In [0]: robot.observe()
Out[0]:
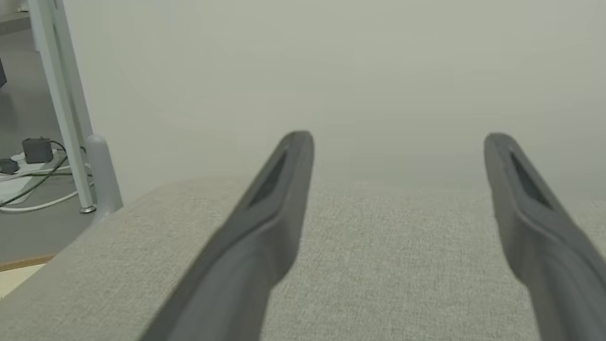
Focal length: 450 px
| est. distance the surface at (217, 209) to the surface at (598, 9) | 20.8 in. |
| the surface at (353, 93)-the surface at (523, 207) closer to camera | The surface at (523, 207). |
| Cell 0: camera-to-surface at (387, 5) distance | 24.2 in. |
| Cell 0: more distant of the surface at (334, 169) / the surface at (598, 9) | The surface at (334, 169). |
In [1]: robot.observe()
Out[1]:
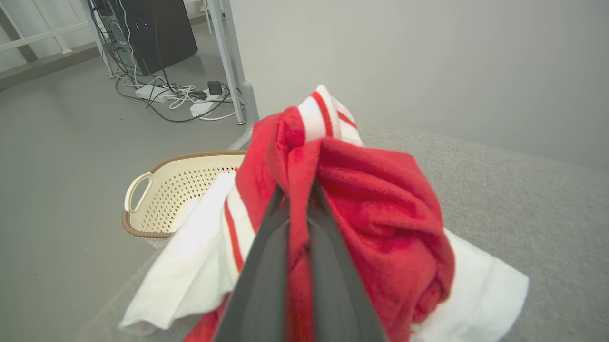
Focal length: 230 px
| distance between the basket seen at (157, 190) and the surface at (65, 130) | 36.6 in. |
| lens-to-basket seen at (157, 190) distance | 22.1 in. |
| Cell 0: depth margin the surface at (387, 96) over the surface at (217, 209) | 9.3 in. |
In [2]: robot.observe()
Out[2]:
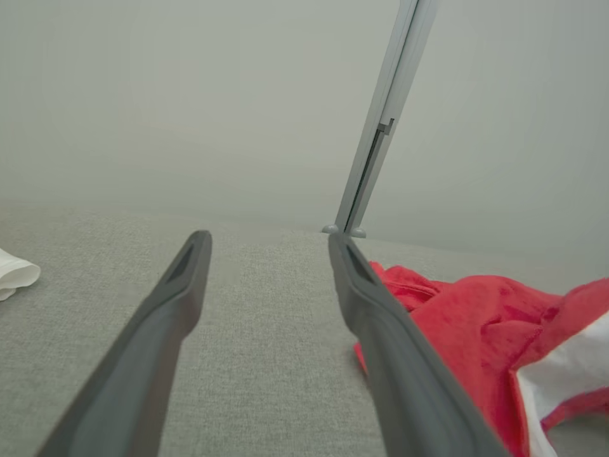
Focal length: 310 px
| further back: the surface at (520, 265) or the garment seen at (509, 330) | The surface at (520, 265). |
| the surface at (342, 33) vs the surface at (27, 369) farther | The surface at (342, 33). |
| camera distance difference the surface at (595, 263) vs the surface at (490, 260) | 16.6 in. |
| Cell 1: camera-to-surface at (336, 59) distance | 21.0 in. |
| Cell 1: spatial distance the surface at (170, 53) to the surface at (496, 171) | 70.2 in. |
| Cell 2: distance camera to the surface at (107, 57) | 20.1 in. |
